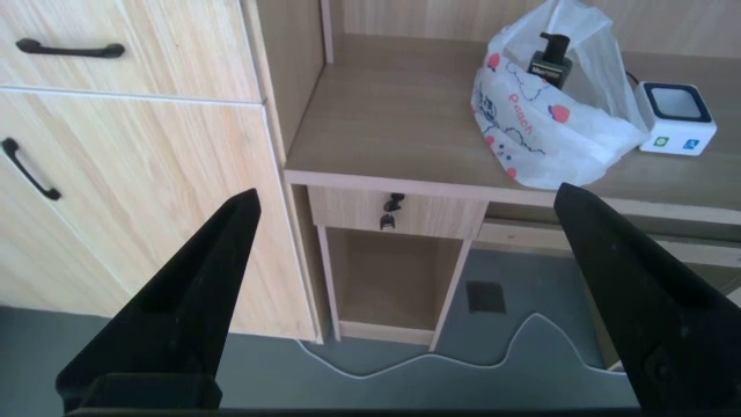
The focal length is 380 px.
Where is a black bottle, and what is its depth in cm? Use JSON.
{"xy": [549, 64], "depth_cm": 57.0}
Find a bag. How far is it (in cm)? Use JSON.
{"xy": [559, 132], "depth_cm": 49.0}
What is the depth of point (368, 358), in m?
0.993
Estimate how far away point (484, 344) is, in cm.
101.6
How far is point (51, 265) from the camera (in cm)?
80.3
